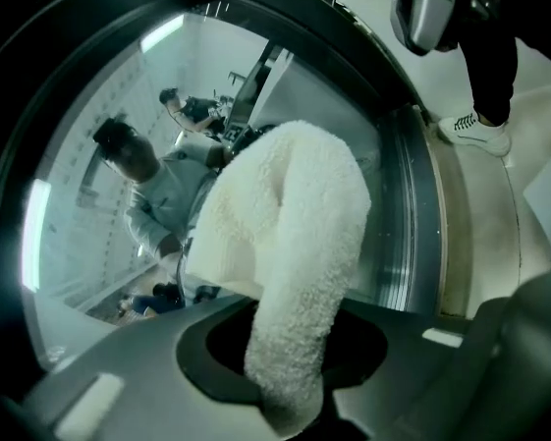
which one is more distant pixel x=353, y=205 or pixel x=392, y=135
=> Pixel x=392, y=135
Quick one: depth of pixel x=356, y=303? (Unit: cm)
=> 6 centimeters
the camera and the cloth at pixel x=295, y=217 less than 3.3 centimeters apart?
=> No
